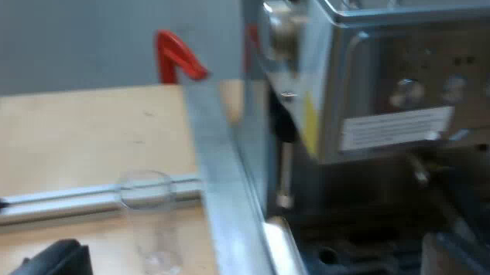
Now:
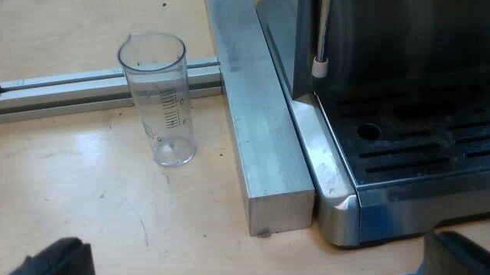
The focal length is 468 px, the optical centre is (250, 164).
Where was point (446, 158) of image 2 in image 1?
out of view
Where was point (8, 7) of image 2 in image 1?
[4, 112]
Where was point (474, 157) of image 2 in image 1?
out of view
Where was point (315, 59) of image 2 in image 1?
[282, 194]
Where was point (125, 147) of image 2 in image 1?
[116, 259]
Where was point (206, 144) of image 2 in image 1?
[188, 256]
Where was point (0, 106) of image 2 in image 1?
[4, 221]
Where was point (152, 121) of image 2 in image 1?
[144, 246]
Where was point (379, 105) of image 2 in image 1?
[337, 230]
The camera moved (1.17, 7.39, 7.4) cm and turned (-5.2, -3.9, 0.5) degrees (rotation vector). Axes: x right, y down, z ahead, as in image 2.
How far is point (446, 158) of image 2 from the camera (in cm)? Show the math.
Match in image 1: out of view, so can't triangulate
Depth by eye: about 36.0 cm
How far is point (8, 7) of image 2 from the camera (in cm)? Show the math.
Match in image 1: (4, 112)
Lens distortion: small
With the camera's turn undone = (4, 112) rotated by (5.2, 3.9, -0.5) degrees = (40, 73)
Shift in y = 73 - 7 = 66 px
Pixels from centre = 73 - 164 = -91 px
Depth = (focal length * move down - pixels from centre * move ahead) / shift = (468 * 7.39 - (-91) * 7.4) / 66 = (3458.52 - (-673.4)) / 66 = 4131.92 / 66 = 62.6 cm
